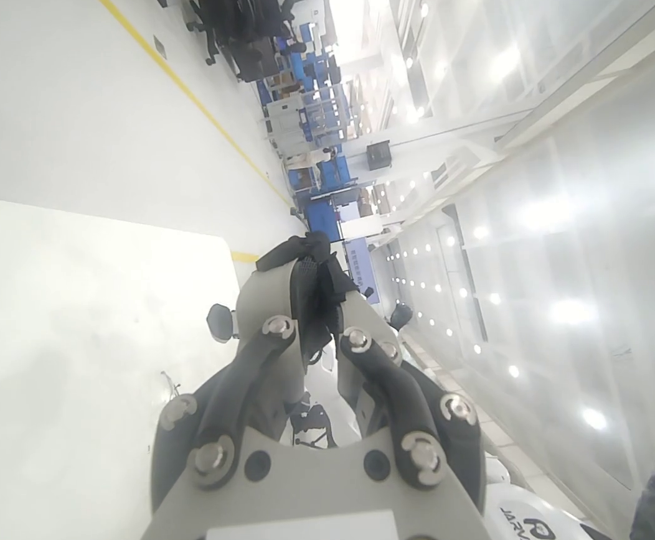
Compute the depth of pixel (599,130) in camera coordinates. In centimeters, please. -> About 418.9 centimeters
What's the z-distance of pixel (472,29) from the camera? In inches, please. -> About 204.6 inches
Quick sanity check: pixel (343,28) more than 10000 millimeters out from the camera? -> No
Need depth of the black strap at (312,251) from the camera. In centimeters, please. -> About 12.8 centimeters
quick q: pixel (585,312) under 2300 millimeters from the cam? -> No
